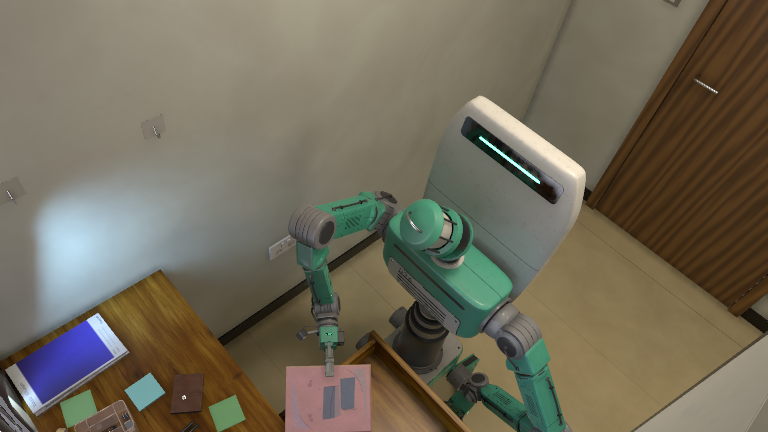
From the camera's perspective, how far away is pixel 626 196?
10.255ft

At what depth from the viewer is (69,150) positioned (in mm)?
1358

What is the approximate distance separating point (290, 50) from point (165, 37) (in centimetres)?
40.5

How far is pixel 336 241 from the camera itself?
106.13 inches

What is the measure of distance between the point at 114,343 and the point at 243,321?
87.3 centimetres

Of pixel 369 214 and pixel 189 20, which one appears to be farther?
pixel 369 214

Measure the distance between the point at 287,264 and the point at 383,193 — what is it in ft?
2.73

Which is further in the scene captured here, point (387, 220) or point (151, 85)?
point (387, 220)

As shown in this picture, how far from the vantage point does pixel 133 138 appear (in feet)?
4.82

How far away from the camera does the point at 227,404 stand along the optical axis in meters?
1.63

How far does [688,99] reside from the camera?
2617mm

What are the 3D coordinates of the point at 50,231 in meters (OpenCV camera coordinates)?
(-0.851, 0.040, 1.472)

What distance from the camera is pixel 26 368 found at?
1.62 m

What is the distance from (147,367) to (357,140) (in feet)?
3.60

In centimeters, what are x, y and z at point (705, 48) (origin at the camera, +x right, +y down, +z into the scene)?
(136.8, -71.3, 245.7)

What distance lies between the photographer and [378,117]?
2.25 m

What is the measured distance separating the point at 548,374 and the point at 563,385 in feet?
3.59

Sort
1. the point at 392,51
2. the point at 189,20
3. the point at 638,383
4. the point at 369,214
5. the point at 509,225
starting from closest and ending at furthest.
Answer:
the point at 189,20 < the point at 509,225 < the point at 369,214 < the point at 392,51 < the point at 638,383

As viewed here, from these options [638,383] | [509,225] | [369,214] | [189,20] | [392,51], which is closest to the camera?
[189,20]

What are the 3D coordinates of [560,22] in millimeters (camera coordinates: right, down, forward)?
(887, -973, 2901)

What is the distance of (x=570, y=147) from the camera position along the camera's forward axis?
10.718 feet

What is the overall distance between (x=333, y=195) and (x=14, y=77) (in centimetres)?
135.9

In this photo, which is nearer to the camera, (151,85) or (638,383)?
(151,85)
